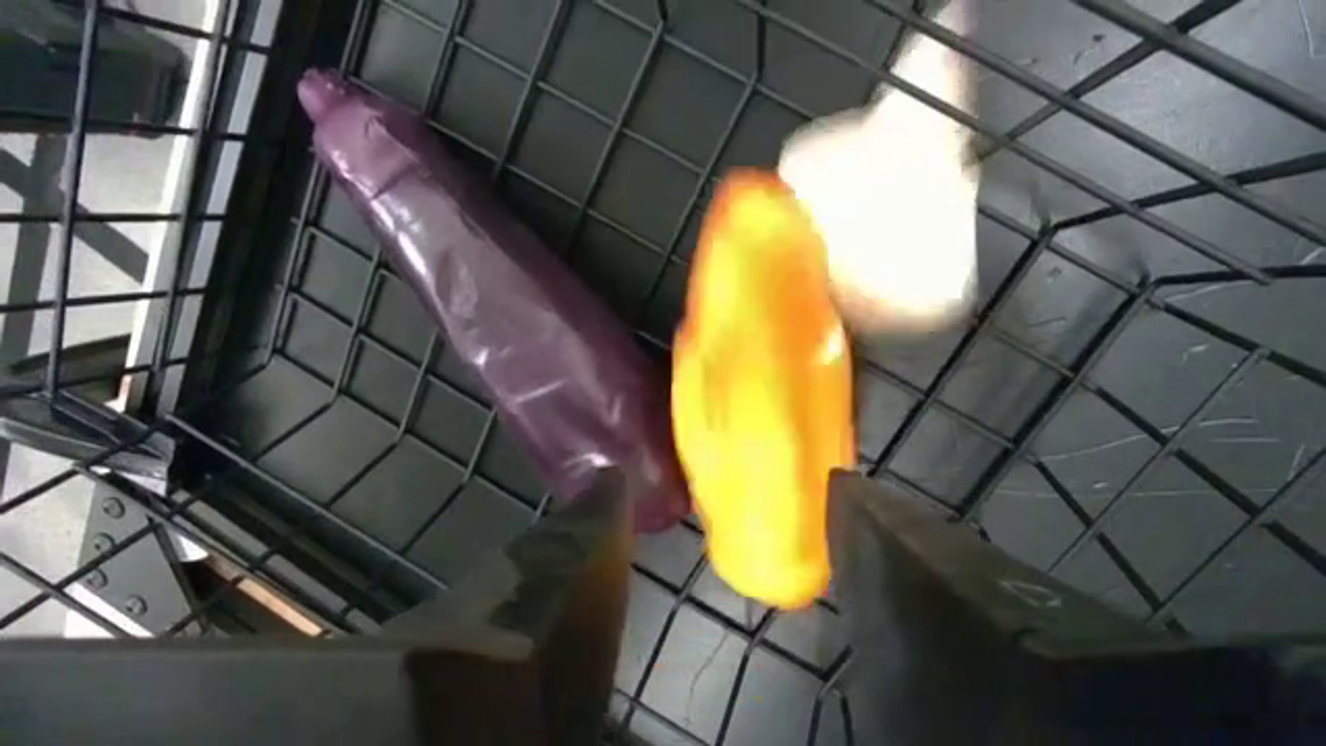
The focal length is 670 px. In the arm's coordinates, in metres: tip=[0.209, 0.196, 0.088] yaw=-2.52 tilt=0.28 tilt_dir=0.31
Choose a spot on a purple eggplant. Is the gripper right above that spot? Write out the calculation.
Purple eggplant: pixel (487, 334)
Spot straight below the gripper: (765, 419)
Gap right in the picture: about -0.071 m
Gap up in the picture: about 0.014 m
Picture right, in the arm's axes = (cos(yaw), sin(yaw)) = (cos(-2.52), sin(-2.52)) = (-0.813, -0.582)
Picture up, in the arm's axes = (-sin(yaw), cos(yaw)) = (0.582, -0.813)
Move = gap right * picture right + gap up * picture up = -0.071 * (-0.813, -0.582) + 0.014 * (0.582, -0.813) = (0.066, 0.030) m
New position = tip + move = (0.209, 0.196) + (0.066, 0.030) = (0.275, 0.226) m
Distance to move = sqrt(0.066^2 + 0.030^2) = 0.072 m
Lined up (within 0.02 m)? 0.072 >= 0.02, so no
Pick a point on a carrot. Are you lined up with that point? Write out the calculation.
Carrot: pixel (771, 444)
Spot straight below the gripper: (765, 419)
Gap right in the picture: about 0.002 m
Gap up in the picture: about -0.006 m
Picture right, in the arm's axes = (cos(yaw), sin(yaw)) = (cos(-2.52), sin(-2.52)) = (-0.813, -0.582)
Picture up, in the arm's axes = (-sin(yaw), cos(yaw)) = (0.582, -0.813)
Move = gap right * picture right + gap up * picture up = 0.002 * (-0.813, -0.582) + (-0.006) * (0.582, -0.813) = (-0.005, 0.004) m
New position = tip + move = (0.209, 0.196) + (-0.005, 0.004) = (0.204, 0.200) m
Distance to move = sqrt((-0.005)^2 + 0.004^2) = 0.006 m
Lined up (within 0.02 m)? 0.006 < 0.02, so yes
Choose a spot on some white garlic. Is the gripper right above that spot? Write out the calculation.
White garlic: pixel (889, 216)
Spot straight below the gripper: (765, 419)
Gap right in the picture: about 0.023 m
Gap up in the picture: about 0.043 m
Picture right, in the arm's axes = (cos(yaw), sin(yaw)) = (cos(-2.52), sin(-2.52)) = (-0.813, -0.582)
Picture up, in the arm's axes = (-sin(yaw), cos(yaw)) = (0.582, -0.813)
Move = gap right * picture right + gap up * picture up = 0.023 * (-0.813, -0.582) + 0.043 * (0.582, -0.813) = (0.006, -0.048) m
New position = tip + move = (0.209, 0.196) + (0.006, -0.048) = (0.215, 0.148) m
Distance to move = sqrt(0.006^2 + (-0.048)^2) = 0.048 m
Lined up (within 0.02 m)? 0.048 >= 0.02, so no
